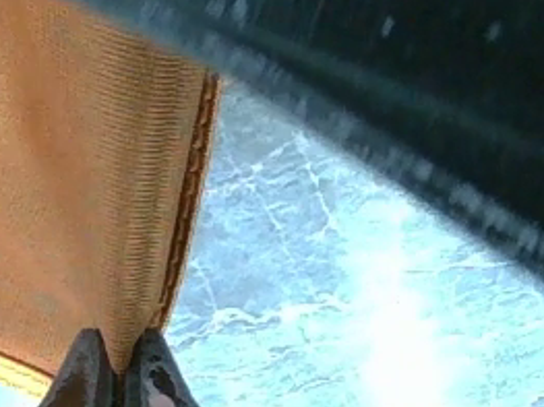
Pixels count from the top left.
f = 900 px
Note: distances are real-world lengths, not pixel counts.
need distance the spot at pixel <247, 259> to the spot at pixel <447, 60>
A string stretched from the spot at pixel <247, 259> to the spot at pixel <447, 60> would measure 11.8 centimeters.
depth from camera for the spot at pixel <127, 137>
From the lens, the spot at pixel <127, 137> is about 13.4 centimeters away.
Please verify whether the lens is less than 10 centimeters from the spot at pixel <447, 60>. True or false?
True
